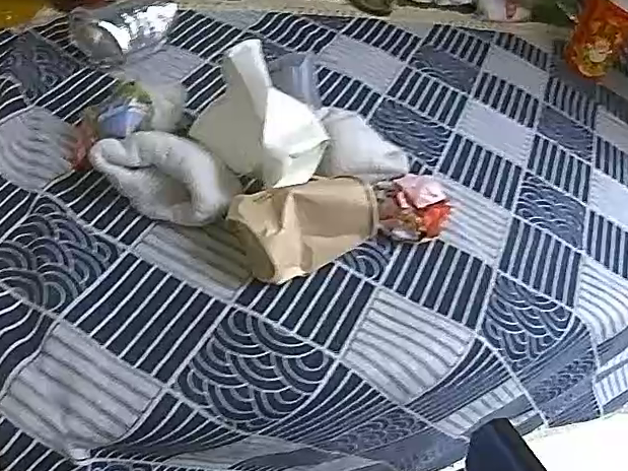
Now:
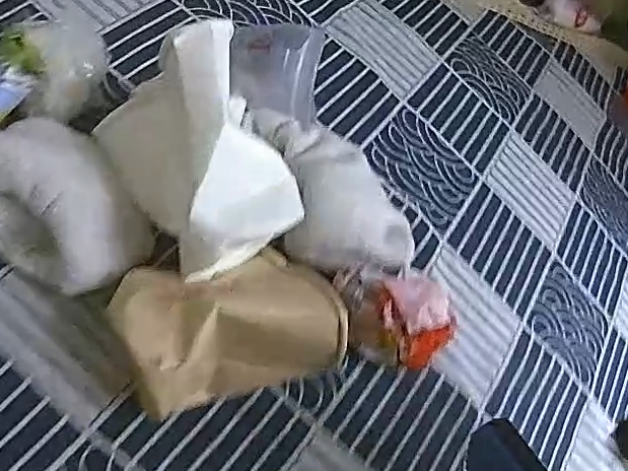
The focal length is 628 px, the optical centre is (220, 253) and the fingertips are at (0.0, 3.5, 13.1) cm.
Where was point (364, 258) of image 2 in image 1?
[377, 171]
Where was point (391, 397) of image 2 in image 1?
[425, 263]
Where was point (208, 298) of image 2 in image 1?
[286, 191]
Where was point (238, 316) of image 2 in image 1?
[307, 196]
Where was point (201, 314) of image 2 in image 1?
[284, 200]
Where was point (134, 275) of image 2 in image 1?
[237, 198]
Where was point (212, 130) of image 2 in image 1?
[263, 97]
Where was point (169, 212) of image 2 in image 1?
[249, 159]
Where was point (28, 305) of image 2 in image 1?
[173, 241]
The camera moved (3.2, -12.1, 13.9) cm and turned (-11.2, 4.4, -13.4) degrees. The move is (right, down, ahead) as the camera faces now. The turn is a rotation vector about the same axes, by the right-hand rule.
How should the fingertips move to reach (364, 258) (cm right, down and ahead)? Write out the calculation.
In image 1: (377, 171)
Lens distortion: small
Without the rotation = (377, 171) rotated by (11.2, -4.4, 13.4) degrees = (362, 80)
Shift in y = 80 - 258 = -178 px
Pixels from centre = 80 - 253 = -173 px
Depth = (focal length × move down - pixels from centre × move ahead) / shift = (628 × (-12.1) - (-173) × 13.9) / (-178) = (-7598.8 - (-2404.7)) / (-178) = -5194.1 / (-178) = 29.2 cm
Right of the camera = (x - centre x) × depth / focal length = (364 - 220) × 29.2 / 628 = 6.7 cm
Down from the camera = (y - centre y) × depth / focal length = (258 - 253) × 29.2 / 628 = 0.2 cm
From the fingertips = (right, down, depth) - fingertips = (6.7, 0.2, 29.2) - (0.0, 3.5, 13.1) = (6.7, -3.3, 16.1) cm
Between the fingers? no
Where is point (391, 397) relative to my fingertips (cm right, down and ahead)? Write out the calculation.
In image 1: (425, 263)
Lens distortion: small
Without the rotation = (425, 263) rotated by (11.2, -4.4, 13.4) degrees = (381, 183)
Shift in y = 183 - 397 = -214 px
Pixels from centre = 183 - 253 = -70 px
Depth = (focal length × move down - pixels from centre × move ahead) / shift = (628 × (-12.1) - (-70) × 13.9) / (-214) = (-7598.8 - (-973)) / (-214) = -6625.8 / (-214) = 31.0 cm
Right of the camera ≈ 8.8 cm
Down from the camera ≈ 7.4 cm
From the fingertips = (right, down, depth) - fingertips = (8.8, 7.4, 31.0) - (0.0, 3.5, 13.1) = (8.8, 3.9, 17.9) cm
Between the fingers? no
